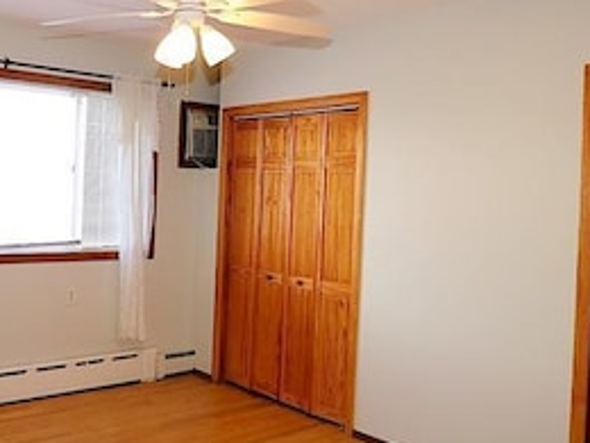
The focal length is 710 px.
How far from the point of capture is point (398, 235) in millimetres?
4216

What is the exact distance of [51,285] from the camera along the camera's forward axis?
450 cm

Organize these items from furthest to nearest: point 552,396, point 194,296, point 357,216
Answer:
point 194,296 → point 357,216 → point 552,396

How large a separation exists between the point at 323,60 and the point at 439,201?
120cm

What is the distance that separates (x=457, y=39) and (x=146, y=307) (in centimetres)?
276

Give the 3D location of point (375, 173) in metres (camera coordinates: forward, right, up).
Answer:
(4.32, 0.44, 0.29)

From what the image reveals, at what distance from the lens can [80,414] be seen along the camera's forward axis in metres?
4.26

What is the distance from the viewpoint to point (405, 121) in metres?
4.17

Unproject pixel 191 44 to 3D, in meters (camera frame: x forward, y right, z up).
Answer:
(2.66, -0.40, 0.68)

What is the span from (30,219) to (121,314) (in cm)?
94

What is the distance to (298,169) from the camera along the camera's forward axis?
4.77 metres

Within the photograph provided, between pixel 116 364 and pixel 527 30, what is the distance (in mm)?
3279

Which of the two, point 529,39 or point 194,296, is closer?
point 529,39

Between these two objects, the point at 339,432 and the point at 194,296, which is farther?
the point at 194,296

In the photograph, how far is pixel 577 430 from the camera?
355cm

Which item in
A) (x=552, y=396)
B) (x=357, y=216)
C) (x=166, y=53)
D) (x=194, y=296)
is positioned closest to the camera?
(x=166, y=53)

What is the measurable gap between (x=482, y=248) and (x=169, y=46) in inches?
79.5

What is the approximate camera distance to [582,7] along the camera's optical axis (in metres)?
3.49

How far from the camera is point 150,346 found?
16.9 feet

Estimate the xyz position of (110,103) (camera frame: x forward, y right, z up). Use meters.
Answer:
(4.67, -1.27, 0.81)

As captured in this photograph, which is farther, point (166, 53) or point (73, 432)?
point (73, 432)

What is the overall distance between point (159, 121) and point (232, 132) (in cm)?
55

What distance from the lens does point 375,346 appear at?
4331 mm
